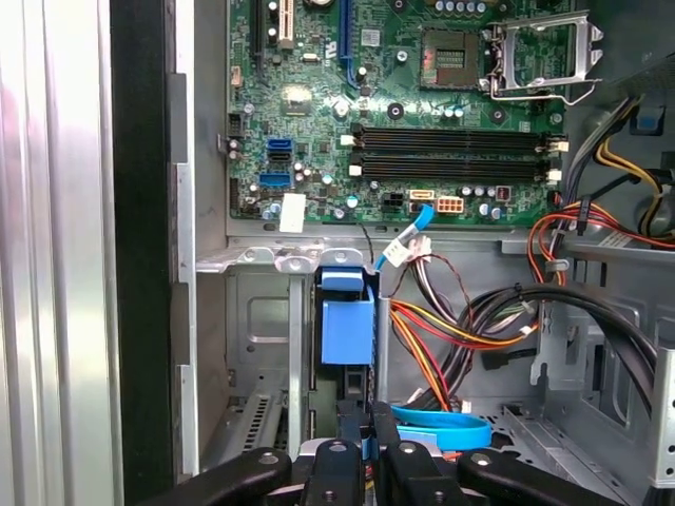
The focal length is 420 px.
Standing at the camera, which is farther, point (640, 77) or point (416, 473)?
point (640, 77)

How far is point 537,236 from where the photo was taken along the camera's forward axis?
31.2cm

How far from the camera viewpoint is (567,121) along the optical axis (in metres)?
0.313

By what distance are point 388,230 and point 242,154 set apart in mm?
121

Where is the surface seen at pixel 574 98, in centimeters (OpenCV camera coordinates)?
(16.5, -11.2, 28.8)

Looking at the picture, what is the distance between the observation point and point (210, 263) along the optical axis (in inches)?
6.75

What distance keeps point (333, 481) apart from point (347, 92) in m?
0.264

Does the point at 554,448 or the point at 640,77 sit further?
the point at 554,448

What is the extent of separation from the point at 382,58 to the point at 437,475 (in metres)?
0.278

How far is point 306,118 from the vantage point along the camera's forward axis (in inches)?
11.70

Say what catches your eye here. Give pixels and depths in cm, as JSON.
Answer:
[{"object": "blue-railed silver disk", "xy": [347, 330], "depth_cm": 17.0}]

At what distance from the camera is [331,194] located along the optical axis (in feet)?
0.987

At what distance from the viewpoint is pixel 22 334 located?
1.063ft

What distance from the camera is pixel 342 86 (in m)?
0.296

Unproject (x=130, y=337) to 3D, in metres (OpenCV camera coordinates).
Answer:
(-0.076, 0.029, 0.151)

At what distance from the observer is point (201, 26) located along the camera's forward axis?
9.42 inches

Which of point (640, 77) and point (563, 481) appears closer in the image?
point (563, 481)

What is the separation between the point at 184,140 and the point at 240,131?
14.5 centimetres
